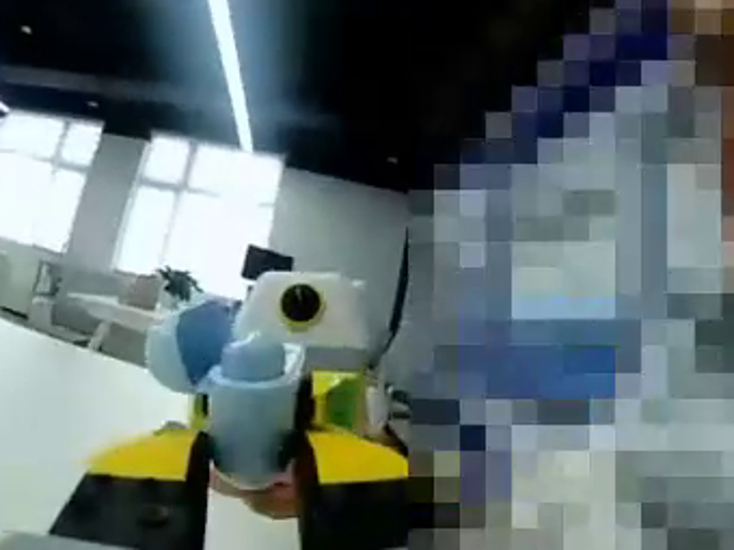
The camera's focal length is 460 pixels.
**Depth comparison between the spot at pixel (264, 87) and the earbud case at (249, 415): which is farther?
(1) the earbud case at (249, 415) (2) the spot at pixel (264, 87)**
2

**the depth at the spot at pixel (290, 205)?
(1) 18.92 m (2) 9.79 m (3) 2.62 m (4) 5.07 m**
4

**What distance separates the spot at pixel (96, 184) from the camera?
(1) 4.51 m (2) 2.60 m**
1

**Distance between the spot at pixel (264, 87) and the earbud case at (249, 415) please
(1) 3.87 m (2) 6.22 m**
1

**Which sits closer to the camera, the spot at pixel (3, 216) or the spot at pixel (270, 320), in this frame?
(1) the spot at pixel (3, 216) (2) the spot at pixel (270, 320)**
2

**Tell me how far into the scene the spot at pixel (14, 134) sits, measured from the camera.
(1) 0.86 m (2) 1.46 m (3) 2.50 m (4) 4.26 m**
4

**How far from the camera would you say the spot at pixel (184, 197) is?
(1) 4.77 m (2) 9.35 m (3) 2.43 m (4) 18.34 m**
1

